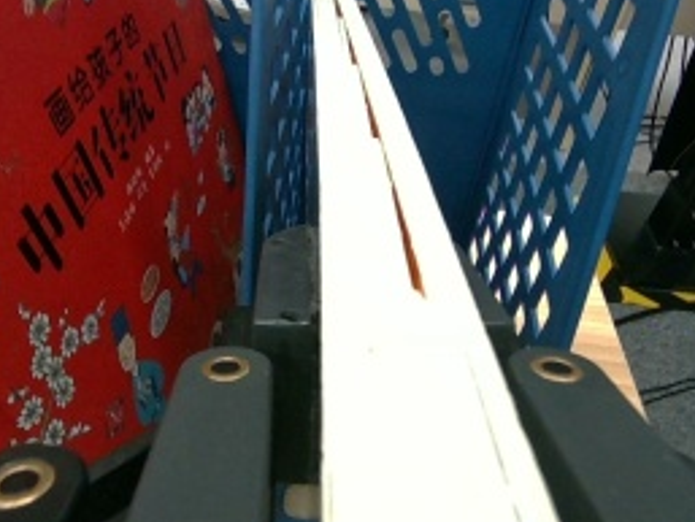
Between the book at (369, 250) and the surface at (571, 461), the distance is 4 centimetres.
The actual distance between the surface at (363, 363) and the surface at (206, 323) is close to 16 centimetres.
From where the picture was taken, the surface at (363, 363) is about 7 centimetres away.
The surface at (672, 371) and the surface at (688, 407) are 7 centimetres apart.
